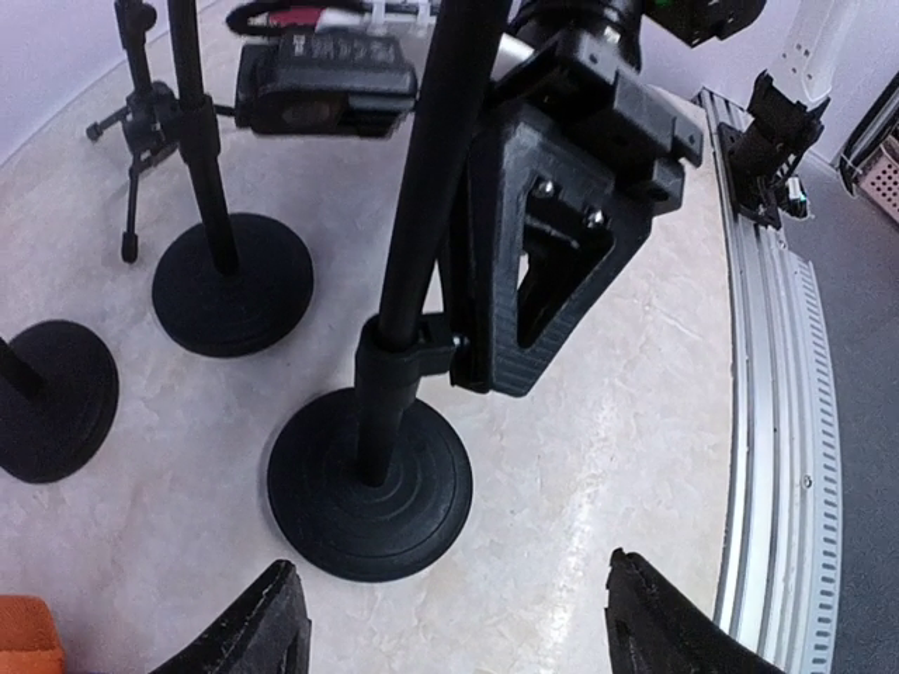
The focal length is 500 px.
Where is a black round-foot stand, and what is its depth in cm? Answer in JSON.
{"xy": [372, 534], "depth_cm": 24.1}
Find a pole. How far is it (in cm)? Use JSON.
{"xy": [201, 143], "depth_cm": 20.5}
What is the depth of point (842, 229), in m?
0.53
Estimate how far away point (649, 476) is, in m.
0.30
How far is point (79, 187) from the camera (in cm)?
33.4
